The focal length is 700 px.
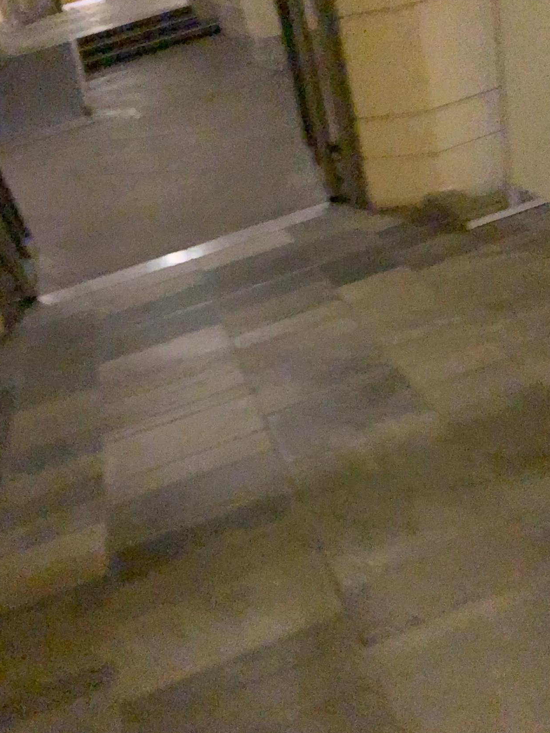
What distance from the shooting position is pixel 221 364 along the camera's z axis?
2.46m

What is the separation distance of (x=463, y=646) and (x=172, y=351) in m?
1.59

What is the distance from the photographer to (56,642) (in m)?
1.61

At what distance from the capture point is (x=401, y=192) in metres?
3.19

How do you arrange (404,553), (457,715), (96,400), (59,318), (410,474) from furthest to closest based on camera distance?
(59,318) → (96,400) → (410,474) → (404,553) → (457,715)

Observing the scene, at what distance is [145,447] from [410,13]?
6.51 feet

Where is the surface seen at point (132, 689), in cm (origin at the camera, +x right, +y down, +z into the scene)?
(-29, 66, 146)

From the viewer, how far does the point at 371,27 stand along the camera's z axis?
2.83 metres

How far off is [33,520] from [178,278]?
1.48 metres

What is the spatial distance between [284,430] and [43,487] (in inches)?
29.3

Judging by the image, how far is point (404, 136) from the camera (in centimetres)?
303

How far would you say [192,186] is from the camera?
4.32 m

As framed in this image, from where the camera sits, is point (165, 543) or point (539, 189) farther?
point (539, 189)

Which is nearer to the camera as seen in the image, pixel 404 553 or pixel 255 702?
pixel 255 702

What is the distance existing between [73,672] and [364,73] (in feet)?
8.26

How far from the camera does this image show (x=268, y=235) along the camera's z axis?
3363mm

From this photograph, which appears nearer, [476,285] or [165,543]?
[165,543]

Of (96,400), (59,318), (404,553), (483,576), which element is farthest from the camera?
(59,318)

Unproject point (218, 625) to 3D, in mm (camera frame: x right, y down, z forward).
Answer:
(-122, 563, 1533)

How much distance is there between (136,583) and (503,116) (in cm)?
210

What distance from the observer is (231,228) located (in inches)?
140

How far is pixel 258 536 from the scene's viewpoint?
1731 millimetres

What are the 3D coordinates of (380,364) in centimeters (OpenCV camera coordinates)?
(33, -1, 221)
